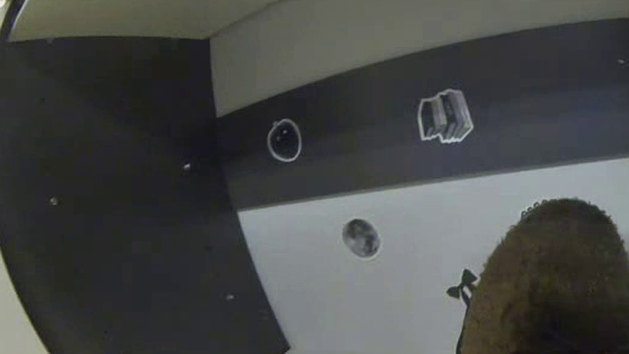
[INFO] deeper of point (264, 344) and point (365, 43): Point (264, 344)
[INFO] point (348, 263) depth estimate: 0.373 metres
[INFO] point (376, 150) distance from point (399, 287): 0.146 metres
[INFO] point (282, 192) to point (266, 275) straight line: 0.122 metres
[INFO] point (376, 150) z distance from camera: 0.334 metres
